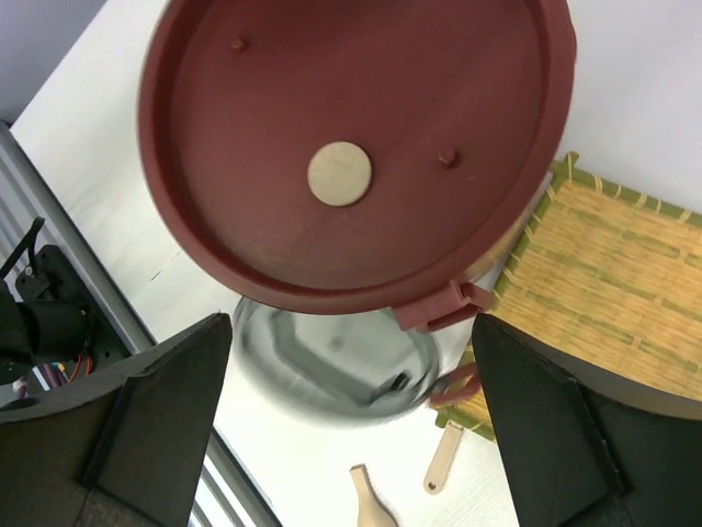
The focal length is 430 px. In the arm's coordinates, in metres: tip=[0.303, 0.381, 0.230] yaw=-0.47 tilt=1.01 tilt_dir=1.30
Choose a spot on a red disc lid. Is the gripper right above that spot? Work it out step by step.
Red disc lid: pixel (342, 150)
Going straight down, the gripper lands at: (350, 324)
Offset right in the picture ≈ 0.003 m
Offset up in the picture ≈ 0.056 m
Picture right, in the arm's axes = (cos(yaw), sin(yaw)) = (cos(-0.47), sin(-0.47)) = (0.892, -0.453)
Picture up, in the arm's axes = (-sin(yaw), cos(yaw)) = (0.453, 0.892)
Move = offset right · picture right + offset up · picture up = 0.003 · (0.892, -0.453) + 0.056 · (0.453, 0.892) = (0.028, 0.049) m
Target = tip + move = (0.303, 0.381) + (0.028, 0.049) = (0.331, 0.430) m
Distance to move = √(0.028² + 0.049²) = 0.056 m
Lined up (within 0.02 m)? 0.056 ≥ 0.02, so no
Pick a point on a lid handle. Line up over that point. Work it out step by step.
Lid handle: pixel (459, 301)
Going straight down, the gripper lands at: (350, 324)
Offset right in the picture ≈ 0.038 m
Offset up in the picture ≈ 0.007 m
Picture right, in the arm's axes = (cos(yaw), sin(yaw)) = (cos(-0.47), sin(-0.47)) = (0.892, -0.453)
Picture up, in the arm's axes = (-sin(yaw), cos(yaw)) = (0.453, 0.892)
Move = offset right · picture right + offset up · picture up = 0.038 · (0.892, -0.453) + 0.007 · (0.453, 0.892) = (0.037, -0.011) m
Target = tip + move = (0.303, 0.381) + (0.037, -0.011) = (0.340, 0.370) m
Distance to move = √(0.037² + (-0.011)²) = 0.039 m
Lined up before the move (within 0.02 m)? 0.039 ≥ 0.02, so no
